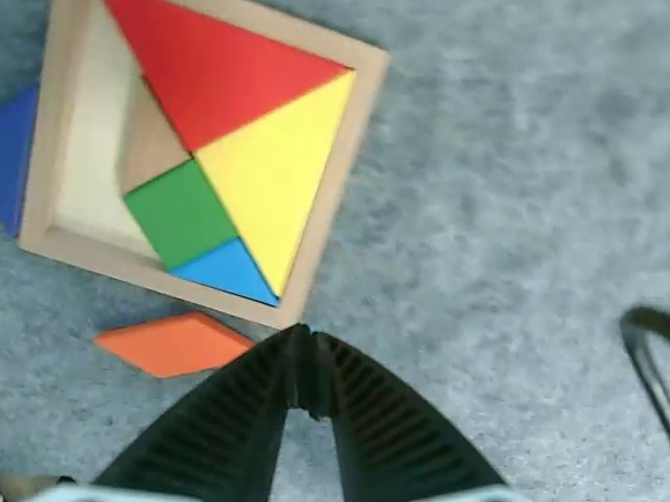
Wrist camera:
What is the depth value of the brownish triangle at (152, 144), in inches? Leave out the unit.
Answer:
8.1
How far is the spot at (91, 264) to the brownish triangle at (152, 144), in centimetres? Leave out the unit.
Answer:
6.1
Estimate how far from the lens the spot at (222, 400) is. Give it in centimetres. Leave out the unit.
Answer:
9.9
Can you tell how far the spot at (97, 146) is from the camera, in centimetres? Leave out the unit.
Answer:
20.9
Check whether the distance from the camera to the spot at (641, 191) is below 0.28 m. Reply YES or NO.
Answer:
YES.
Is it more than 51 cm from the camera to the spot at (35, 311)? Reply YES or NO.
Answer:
NO.
